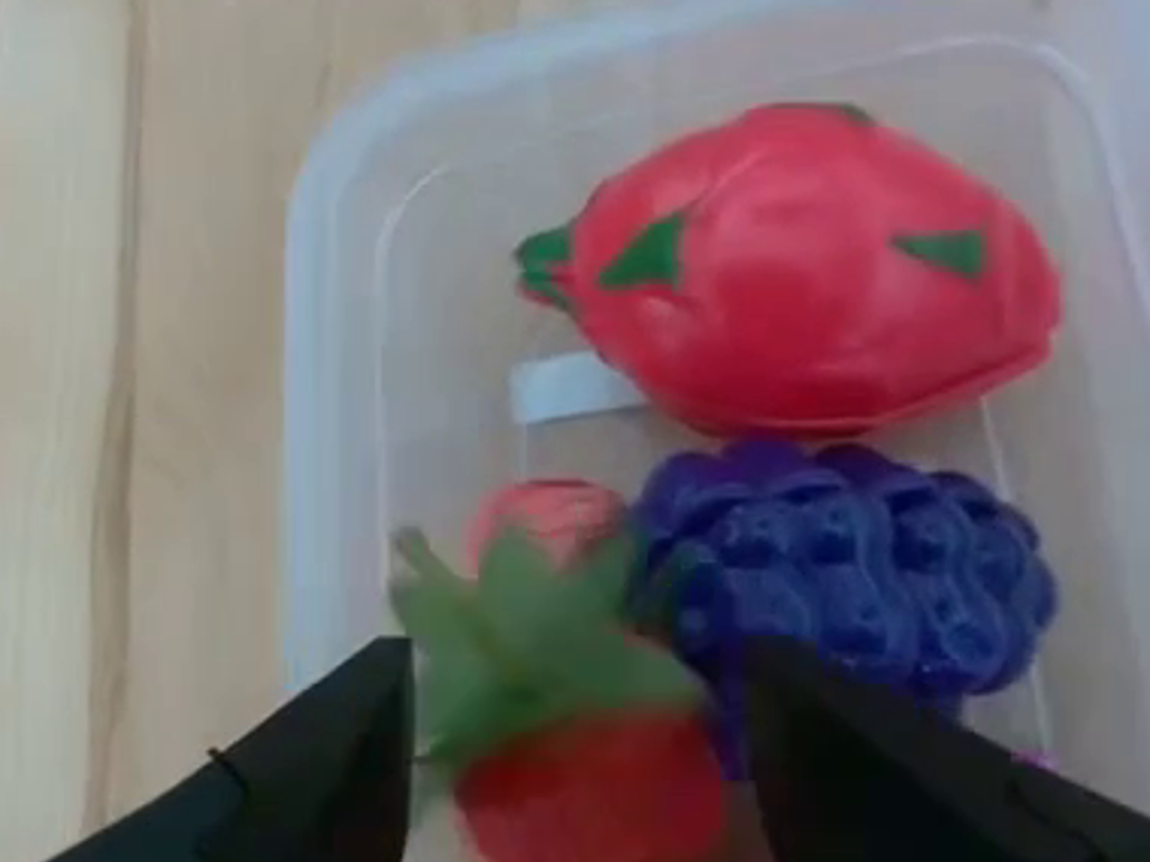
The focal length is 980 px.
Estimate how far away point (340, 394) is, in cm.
14.7
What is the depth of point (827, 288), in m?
0.129
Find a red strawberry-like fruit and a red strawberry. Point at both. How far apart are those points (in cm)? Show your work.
Red strawberry-like fruit: at (791, 270), depth ~ 12.9 cm
Red strawberry: at (594, 799), depth ~ 12.4 cm
Gap across the image ~ 7.3 cm
Depth gap = 12.9 - 12.4 = 0.5 cm
Total distance = sqrt(gap across the image**2 + depth gap**2) = sqrt(7.3**2 + 0.5**2) = 7.3 cm
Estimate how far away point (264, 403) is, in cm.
20.6
